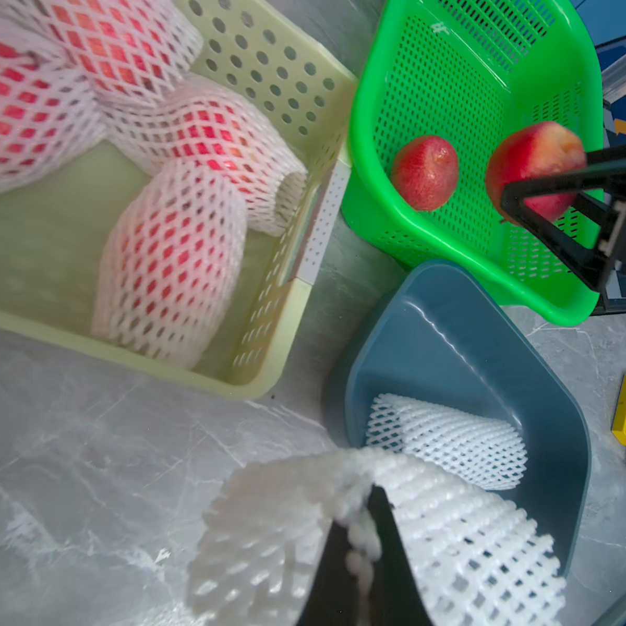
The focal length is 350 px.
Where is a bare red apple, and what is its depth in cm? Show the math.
Pixel: (426, 164)
Edge pixels: (406, 145), (448, 199)
Size in the image = √((448 - 406)² + (199 - 145)²) = 68 px
Physical size ≈ 5.8 cm
Distance from the camera = focal length · physical size / size in the image = 350 · 5.8 / 68 = 29.9 cm
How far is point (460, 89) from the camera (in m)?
0.42
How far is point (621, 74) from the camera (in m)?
0.63
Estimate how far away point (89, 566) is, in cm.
18.7
